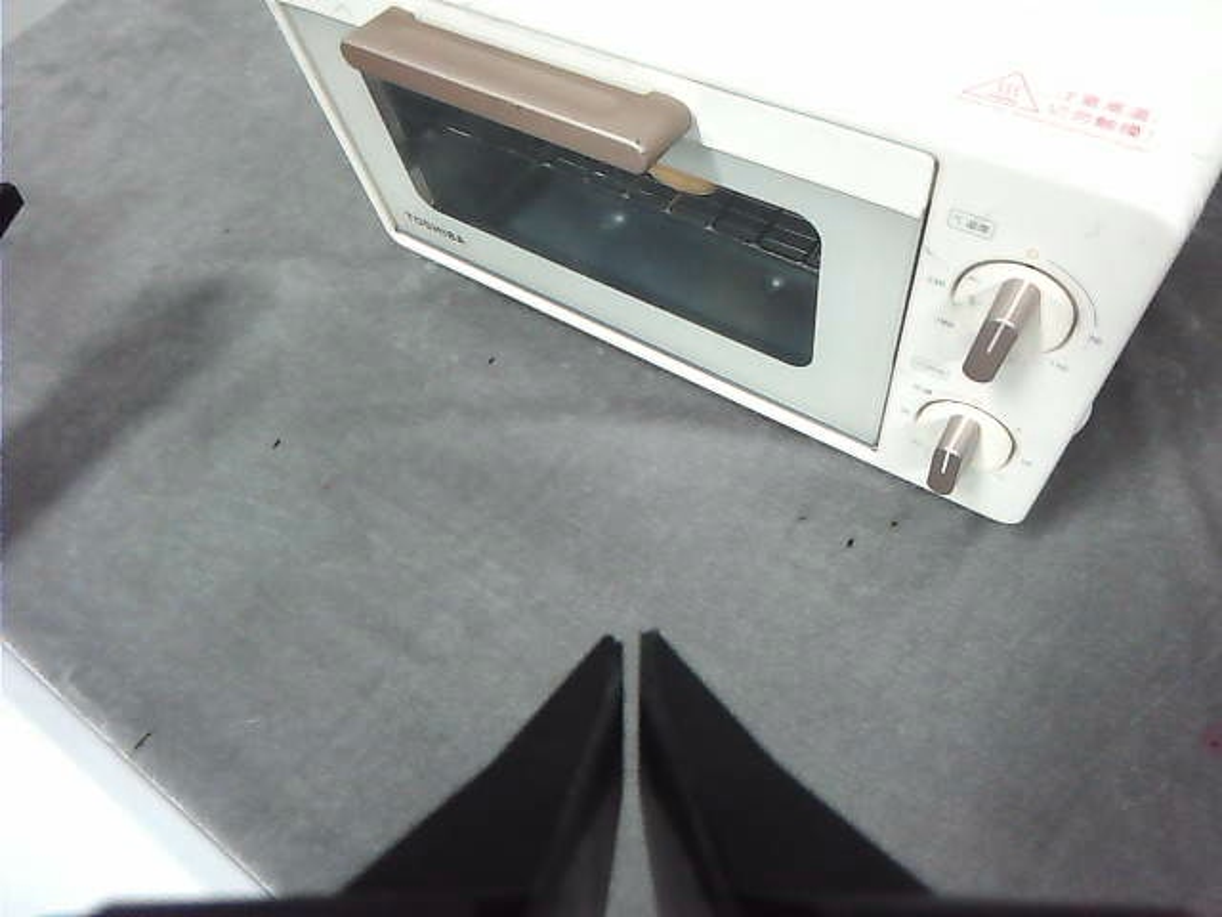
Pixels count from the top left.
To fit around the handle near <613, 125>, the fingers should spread 0.025 m.
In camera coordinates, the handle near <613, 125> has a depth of 0.274 m.
